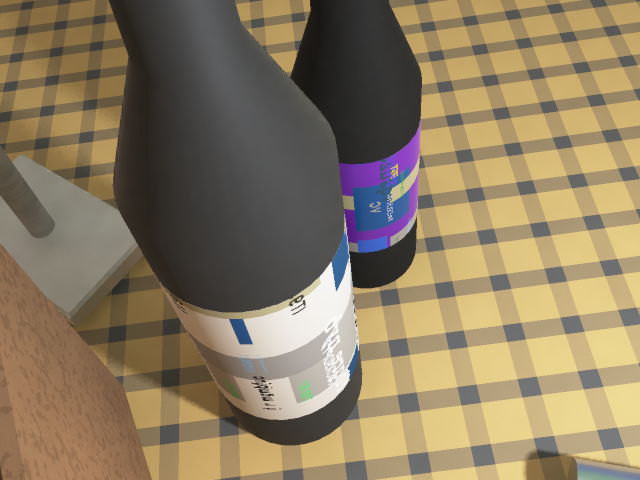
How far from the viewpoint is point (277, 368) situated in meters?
0.29

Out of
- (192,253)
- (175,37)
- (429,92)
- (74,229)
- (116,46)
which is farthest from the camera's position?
(116,46)

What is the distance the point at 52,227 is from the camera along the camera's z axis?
0.44 m

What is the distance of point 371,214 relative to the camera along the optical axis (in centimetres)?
35.6

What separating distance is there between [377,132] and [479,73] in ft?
0.75

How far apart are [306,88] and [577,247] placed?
20.9 centimetres

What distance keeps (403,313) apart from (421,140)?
0.13m

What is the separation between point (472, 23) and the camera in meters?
0.54

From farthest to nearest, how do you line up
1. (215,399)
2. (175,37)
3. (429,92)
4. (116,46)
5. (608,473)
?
(116,46) > (429,92) > (215,399) > (608,473) > (175,37)

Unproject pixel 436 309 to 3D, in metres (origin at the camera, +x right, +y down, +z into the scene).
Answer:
(0.067, 0.040, 0.406)

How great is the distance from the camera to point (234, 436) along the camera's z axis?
0.38 metres

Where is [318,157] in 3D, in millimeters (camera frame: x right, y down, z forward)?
(0, -26, 222)

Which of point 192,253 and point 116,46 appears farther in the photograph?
point 116,46

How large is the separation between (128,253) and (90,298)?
3.5 centimetres

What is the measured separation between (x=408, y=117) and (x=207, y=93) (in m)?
0.14

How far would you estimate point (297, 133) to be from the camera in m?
0.21

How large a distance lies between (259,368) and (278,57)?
0.31 metres

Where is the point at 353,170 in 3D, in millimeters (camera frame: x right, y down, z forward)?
(15, -32, 326)

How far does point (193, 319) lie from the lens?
26.2cm

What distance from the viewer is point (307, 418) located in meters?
0.34

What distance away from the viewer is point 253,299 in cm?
24.0

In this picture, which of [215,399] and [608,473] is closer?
[608,473]
